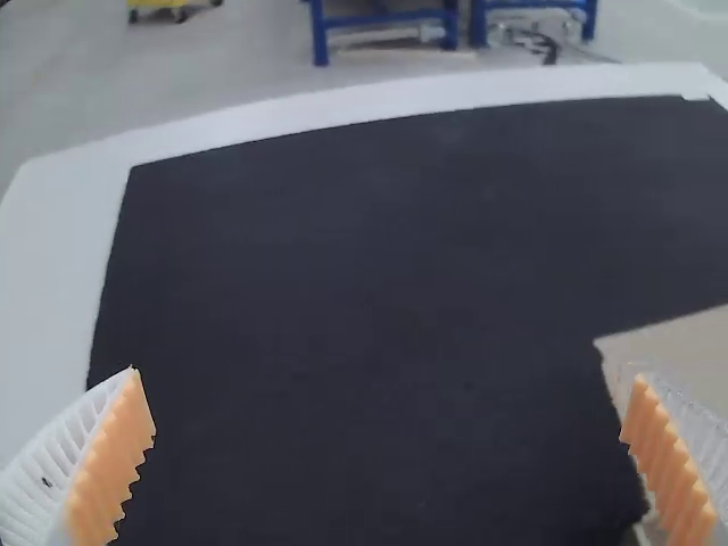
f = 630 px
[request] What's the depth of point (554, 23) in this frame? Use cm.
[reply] Estimated at 385.5 centimeters.
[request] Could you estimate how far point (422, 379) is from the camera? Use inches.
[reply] Point (422, 379) sits about 21.7 inches away.
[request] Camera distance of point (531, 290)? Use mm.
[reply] The depth is 631 millimeters.
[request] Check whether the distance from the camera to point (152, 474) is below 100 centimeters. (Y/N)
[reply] Y
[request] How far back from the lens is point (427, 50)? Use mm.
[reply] It's about 3468 millimeters away.
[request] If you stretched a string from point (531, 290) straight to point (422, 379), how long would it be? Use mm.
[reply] They're about 160 millimeters apart.
